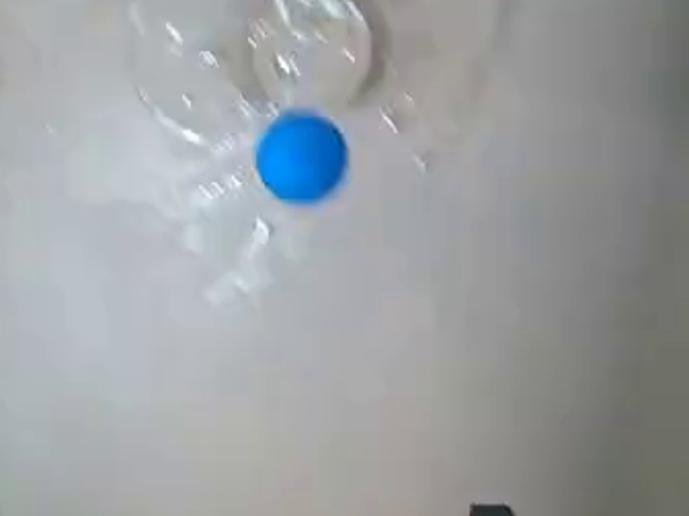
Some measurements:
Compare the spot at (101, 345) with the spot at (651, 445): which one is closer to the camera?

The nearer one is the spot at (651, 445).

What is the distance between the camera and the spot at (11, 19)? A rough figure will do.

Its depth is about 0.56 m.

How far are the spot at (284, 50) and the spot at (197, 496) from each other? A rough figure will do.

~0.33 m

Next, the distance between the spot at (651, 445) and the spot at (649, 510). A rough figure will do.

Roughly 0.04 m.

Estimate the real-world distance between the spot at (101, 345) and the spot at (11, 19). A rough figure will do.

Looks like 0.25 m.

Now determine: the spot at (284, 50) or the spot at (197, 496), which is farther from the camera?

The spot at (197, 496).

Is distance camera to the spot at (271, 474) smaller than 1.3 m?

Yes

